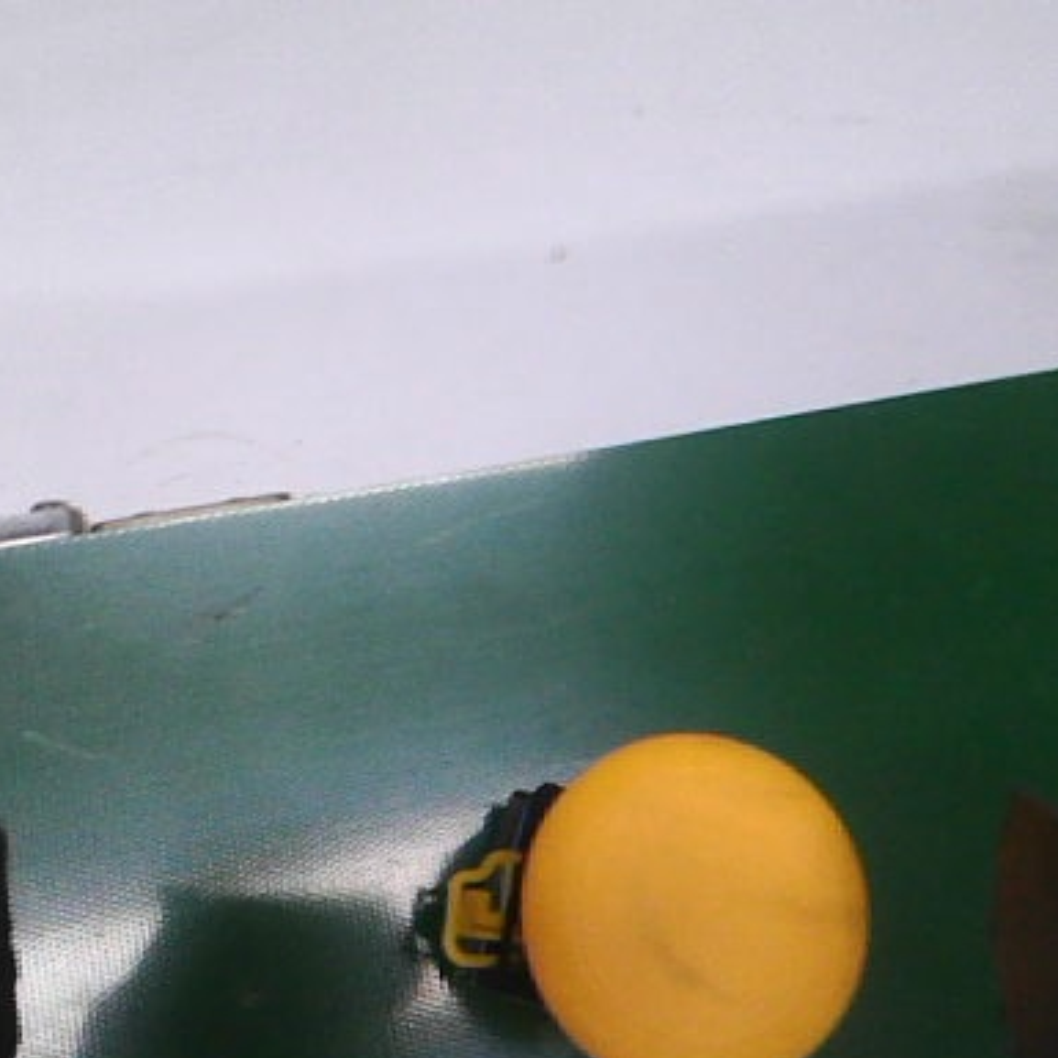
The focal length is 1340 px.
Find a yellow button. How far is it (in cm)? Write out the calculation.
Position in the image: (693, 872)
Opposite edges: (523, 915), (867, 915)
Apparent size = 867 - 523 = 344 px
True size ~ 3.7 cm
Depth = focal length * true size / apparent size = 1340 * 3.7 / 344 = 14.4 cm
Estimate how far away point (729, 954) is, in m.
0.139
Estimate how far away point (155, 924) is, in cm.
20.7
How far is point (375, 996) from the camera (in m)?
0.208
